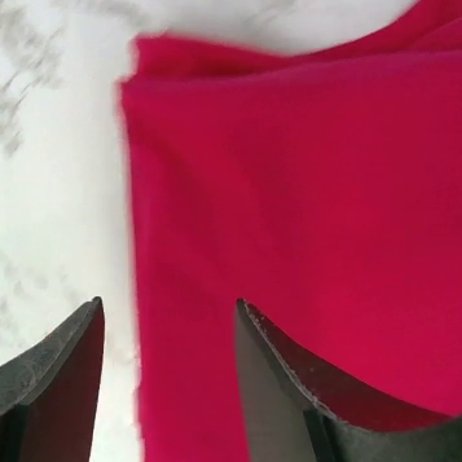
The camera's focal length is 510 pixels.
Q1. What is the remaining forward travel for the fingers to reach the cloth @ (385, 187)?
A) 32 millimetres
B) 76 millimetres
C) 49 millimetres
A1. B

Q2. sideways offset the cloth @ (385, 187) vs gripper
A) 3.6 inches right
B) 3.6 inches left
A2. A

